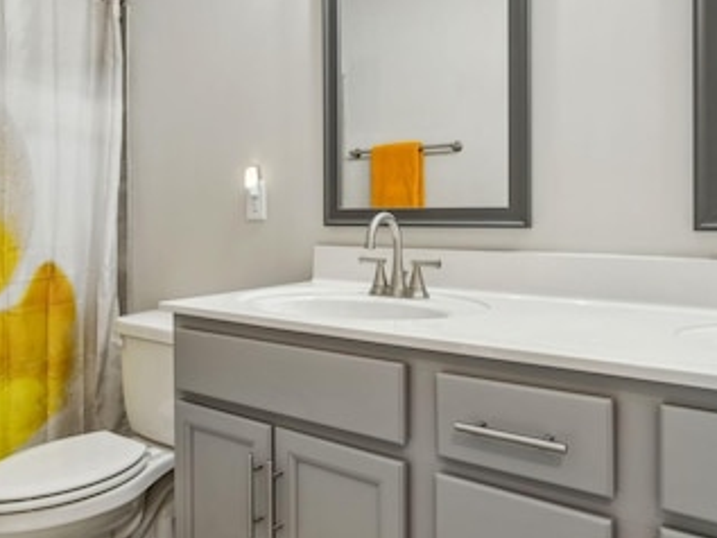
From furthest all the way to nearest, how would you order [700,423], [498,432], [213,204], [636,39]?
[213,204]
[636,39]
[498,432]
[700,423]

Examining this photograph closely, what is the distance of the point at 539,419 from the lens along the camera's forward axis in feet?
2.91

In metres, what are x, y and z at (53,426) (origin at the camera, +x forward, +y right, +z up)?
(2.12, -1.05, -0.53)

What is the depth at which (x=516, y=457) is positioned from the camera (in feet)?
2.98

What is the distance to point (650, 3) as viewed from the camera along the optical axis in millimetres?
1248

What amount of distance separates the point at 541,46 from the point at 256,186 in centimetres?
92

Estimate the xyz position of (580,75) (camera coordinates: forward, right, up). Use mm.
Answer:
(1340, 484, 427)

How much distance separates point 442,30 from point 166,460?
55.6 inches

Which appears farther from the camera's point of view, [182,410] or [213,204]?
[213,204]

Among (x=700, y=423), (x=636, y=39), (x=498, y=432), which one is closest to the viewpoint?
(x=700, y=423)

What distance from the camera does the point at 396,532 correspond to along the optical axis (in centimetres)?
103

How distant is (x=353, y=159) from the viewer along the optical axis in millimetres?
1692

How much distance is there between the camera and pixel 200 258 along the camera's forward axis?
6.77ft

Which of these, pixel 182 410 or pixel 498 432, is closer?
pixel 498 432

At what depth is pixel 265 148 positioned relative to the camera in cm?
187

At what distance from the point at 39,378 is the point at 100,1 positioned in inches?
53.4

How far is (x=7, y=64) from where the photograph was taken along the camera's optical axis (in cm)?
190

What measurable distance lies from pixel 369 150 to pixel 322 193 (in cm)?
20

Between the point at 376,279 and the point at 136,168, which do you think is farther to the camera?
the point at 136,168

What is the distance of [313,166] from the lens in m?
1.77

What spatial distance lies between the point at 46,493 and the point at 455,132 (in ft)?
4.36

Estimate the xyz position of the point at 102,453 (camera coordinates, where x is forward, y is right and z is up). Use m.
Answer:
(1.72, -0.71, -0.50)

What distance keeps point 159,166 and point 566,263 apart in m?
1.45
